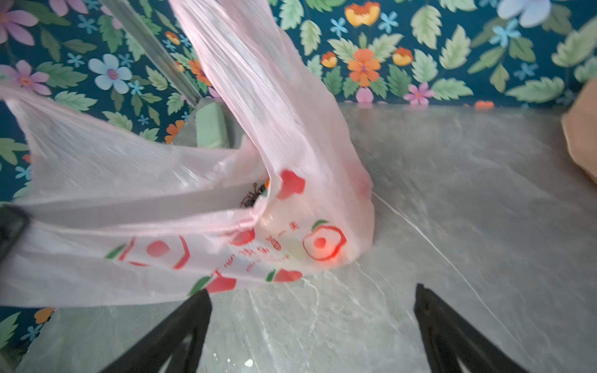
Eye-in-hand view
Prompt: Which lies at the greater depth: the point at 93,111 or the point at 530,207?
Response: The point at 93,111.

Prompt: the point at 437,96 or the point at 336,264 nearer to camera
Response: The point at 336,264.

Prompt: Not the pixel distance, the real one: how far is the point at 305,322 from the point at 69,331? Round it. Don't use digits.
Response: Fifty-one centimetres.

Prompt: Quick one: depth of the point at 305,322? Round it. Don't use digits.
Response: Thirty-three centimetres.

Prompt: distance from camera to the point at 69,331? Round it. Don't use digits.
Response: Forty-three centimetres.

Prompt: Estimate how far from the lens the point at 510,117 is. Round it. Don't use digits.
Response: Forty-one centimetres.

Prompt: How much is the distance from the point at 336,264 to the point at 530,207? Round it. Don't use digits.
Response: Thirty-one centimetres.

